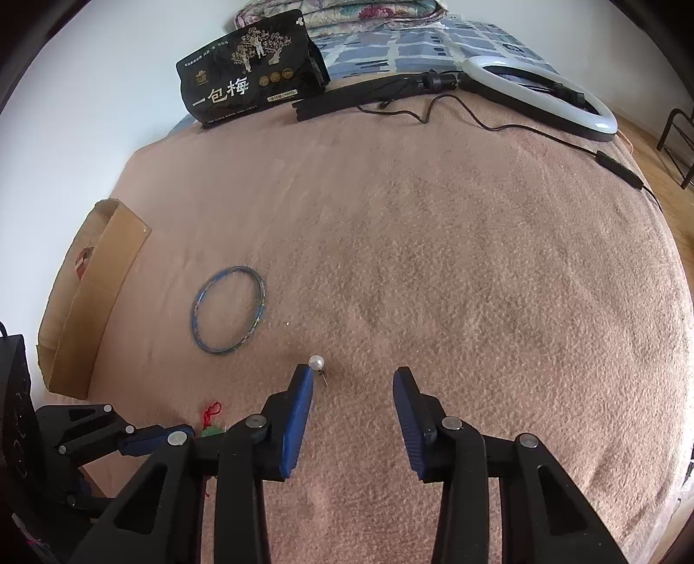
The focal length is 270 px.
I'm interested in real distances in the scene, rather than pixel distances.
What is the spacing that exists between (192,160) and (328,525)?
46.0cm

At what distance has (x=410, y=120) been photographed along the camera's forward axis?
0.23 meters

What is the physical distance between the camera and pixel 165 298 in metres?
0.21

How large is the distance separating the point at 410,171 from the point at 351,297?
4.76 inches

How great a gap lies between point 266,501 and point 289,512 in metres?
0.02

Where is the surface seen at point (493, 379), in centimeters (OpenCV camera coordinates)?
(7.9, 4.3, 12.6)

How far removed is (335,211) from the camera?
0.20 m

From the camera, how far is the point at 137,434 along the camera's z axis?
121 mm

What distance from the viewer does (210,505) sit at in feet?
0.42

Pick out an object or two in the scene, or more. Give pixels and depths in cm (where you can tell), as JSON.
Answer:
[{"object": "cardboard box", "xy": [86, 300]}, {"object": "black snack bag", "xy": [247, 83], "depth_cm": 28.0}, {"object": "ring light", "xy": [543, 90]}]

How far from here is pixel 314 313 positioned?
0.17m

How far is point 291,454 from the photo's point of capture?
72 millimetres

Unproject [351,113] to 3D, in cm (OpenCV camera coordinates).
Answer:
(0.4, -22.4, 26.0)

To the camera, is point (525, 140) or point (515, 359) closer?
point (515, 359)

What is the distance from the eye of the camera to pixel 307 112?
0.26 m

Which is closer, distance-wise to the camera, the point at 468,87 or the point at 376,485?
the point at 376,485

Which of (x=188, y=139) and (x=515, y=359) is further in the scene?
(x=188, y=139)

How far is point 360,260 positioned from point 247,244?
0.10m
